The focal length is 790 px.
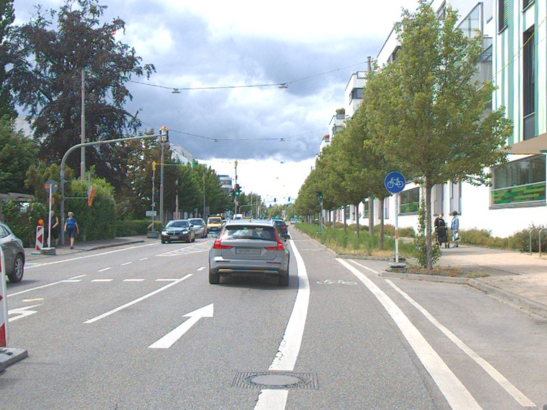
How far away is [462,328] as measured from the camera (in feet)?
36.3

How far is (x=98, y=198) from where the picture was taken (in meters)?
49.8

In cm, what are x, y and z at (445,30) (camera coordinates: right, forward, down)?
(459, 2129, -445)

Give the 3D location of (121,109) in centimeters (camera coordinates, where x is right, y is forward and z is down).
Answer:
(-1310, 6828, -792)

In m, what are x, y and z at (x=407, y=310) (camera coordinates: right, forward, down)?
(2.24, 13.30, 1.68)

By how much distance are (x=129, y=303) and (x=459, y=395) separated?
8.06 m

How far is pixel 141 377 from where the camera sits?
7221 millimetres

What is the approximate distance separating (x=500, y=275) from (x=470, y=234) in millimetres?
21274

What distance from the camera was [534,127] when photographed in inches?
969

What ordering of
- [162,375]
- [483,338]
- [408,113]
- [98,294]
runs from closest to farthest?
[162,375] < [483,338] < [98,294] < [408,113]

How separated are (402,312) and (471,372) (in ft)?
16.8

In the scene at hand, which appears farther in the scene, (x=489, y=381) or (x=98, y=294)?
(x=98, y=294)

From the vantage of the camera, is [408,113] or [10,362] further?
[408,113]

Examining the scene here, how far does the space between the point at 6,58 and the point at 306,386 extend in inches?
2594

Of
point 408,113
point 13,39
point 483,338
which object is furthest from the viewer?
point 13,39

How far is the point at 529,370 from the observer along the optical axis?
26.1ft

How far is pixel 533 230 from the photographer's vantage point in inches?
1193

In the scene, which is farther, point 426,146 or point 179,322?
point 426,146

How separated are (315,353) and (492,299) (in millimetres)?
7571

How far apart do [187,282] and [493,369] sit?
36.3 ft

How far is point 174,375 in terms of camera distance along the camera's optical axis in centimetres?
729

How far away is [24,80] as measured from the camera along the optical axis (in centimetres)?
6585

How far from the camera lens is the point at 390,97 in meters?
22.1
